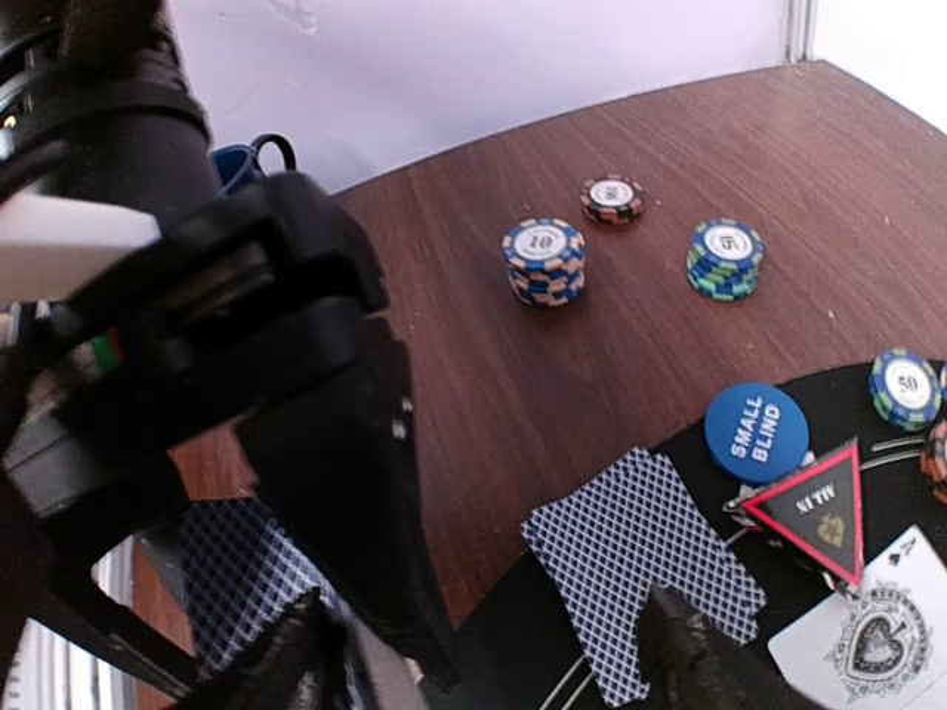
Compared with the jaws, the card at pixel (869, 651) is off to the right.
Counting only the direction the gripper points, the red triangle marker is ahead of the jaw tips by 2.4 in.
The card at pixel (869, 651) has a depth from the camera of 5.0 in.
The distance from the fingertips to the blue button is 6.1 in.
